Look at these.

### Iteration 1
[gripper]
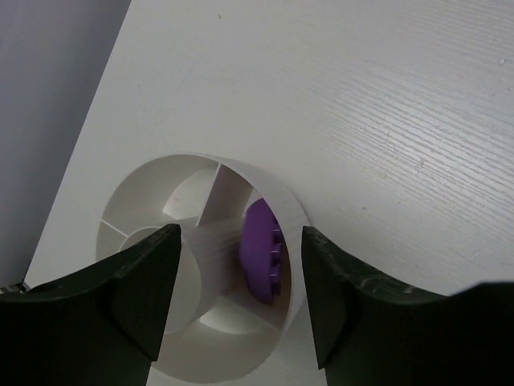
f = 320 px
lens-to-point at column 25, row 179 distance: 15.0 in
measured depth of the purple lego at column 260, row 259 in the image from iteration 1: 7.5 in
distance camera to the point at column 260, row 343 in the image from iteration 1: 8.5 in

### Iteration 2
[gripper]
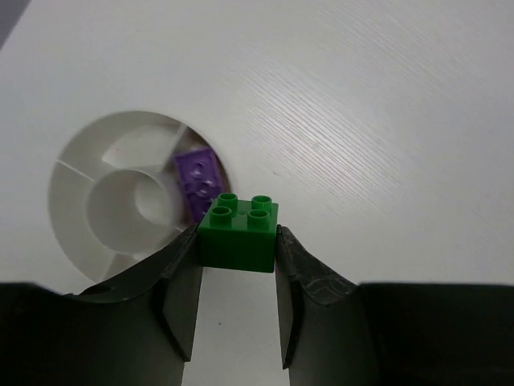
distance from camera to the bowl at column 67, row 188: 10.2 in
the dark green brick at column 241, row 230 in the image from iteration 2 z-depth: 5.1 in

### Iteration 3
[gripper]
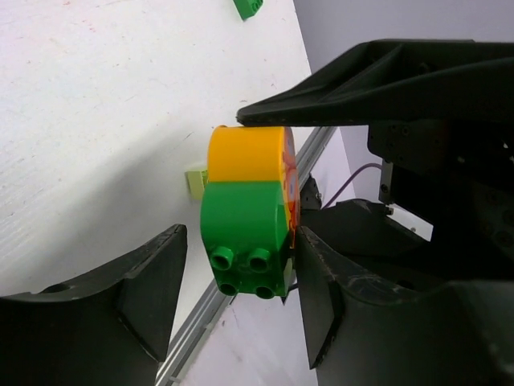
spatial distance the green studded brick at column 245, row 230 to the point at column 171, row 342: 10.3 in
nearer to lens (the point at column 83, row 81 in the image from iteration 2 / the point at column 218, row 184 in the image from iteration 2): the point at column 218, row 184 in the image from iteration 2
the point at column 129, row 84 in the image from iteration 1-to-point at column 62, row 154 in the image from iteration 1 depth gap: 2.6 in
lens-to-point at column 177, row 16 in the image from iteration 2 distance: 12.6 in
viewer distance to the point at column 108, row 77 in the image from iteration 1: 13.5 in
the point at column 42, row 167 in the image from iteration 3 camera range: 8.8 in
